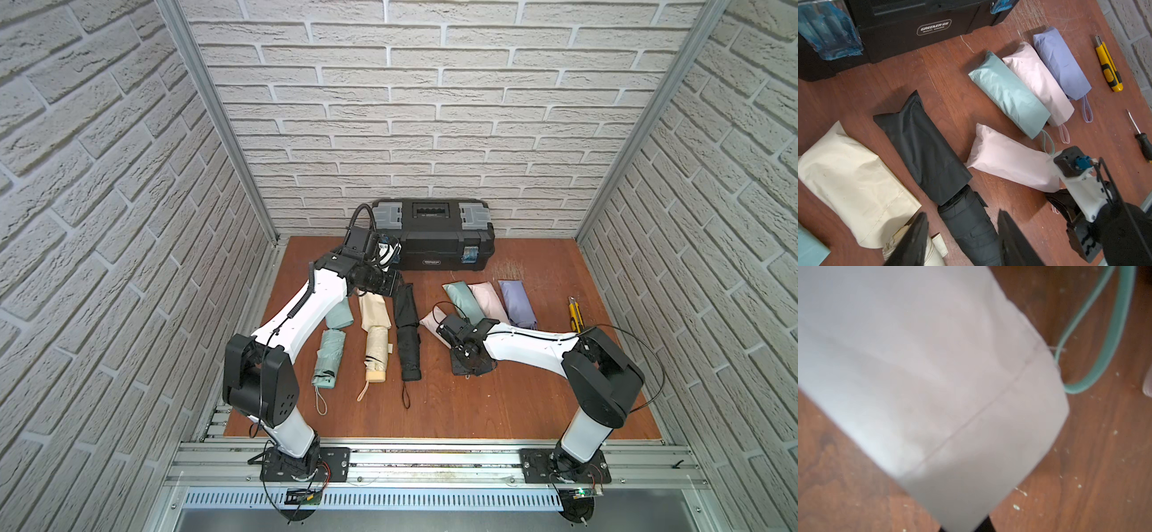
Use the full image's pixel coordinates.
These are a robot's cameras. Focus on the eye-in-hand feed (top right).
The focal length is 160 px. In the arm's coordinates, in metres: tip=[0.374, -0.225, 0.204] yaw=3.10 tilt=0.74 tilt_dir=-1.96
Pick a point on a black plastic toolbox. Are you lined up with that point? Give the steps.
Black plastic toolbox: pixel (911, 12)
Where the gripper would land if lowered straight down: (932, 184)
Error right in the image ≈ -0.042 m
Error up in the image ≈ 0.198 m
Image right, in the arm's axes = (cos(yaw), sin(yaw)) = (cos(3.10), sin(3.10)) = (-0.999, 0.042)
Image up, in the arm's axes = (-sin(yaw), cos(yaw)) = (-0.042, -0.999)
Move = error right × image right + error up × image up = -0.042 × (-0.999, 0.042) + 0.198 × (-0.042, -0.999) = (0.034, -0.200) m
New position = tip + move = (0.374, -0.225) + (0.034, -0.200) = (0.408, -0.425) m
Distance to move = √(0.034² + (-0.200)²) = 0.203 m
Lined up (within 0.02 m)? 0.203 ≥ 0.02, so no
